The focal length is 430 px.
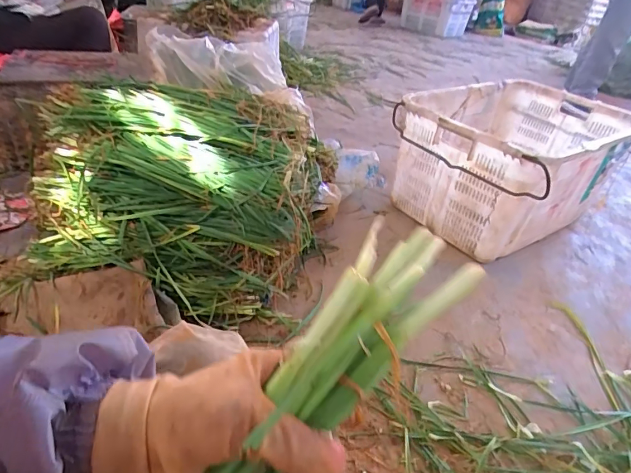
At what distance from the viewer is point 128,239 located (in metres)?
0.82

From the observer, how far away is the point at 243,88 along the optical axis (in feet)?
4.62

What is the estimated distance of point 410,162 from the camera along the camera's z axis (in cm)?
135.3

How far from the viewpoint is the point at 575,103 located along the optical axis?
161.2 cm

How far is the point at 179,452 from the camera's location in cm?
21.2

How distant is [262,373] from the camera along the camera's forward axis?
251mm

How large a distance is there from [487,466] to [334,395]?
64.8 centimetres

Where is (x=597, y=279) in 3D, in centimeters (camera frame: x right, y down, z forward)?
(81.0, 12.4, 128.6)

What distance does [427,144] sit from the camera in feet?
4.14

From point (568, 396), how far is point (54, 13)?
1.90 m

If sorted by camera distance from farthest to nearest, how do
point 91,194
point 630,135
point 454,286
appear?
1. point 630,135
2. point 91,194
3. point 454,286

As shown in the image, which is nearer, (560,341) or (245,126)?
(245,126)

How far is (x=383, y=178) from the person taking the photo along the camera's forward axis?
151.9 centimetres

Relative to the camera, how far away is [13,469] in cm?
20.1

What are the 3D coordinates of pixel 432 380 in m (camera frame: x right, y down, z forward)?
(0.235, 0.292, 0.880)

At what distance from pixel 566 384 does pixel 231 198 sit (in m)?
0.79

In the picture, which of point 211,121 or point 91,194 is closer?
point 91,194

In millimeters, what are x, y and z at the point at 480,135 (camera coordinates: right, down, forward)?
(417, -257, 1118)

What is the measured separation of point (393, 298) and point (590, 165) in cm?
124.0

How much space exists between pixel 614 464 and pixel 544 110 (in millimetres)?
1272

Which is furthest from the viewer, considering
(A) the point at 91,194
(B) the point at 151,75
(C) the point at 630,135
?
(B) the point at 151,75

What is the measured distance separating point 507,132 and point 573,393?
111.2 centimetres
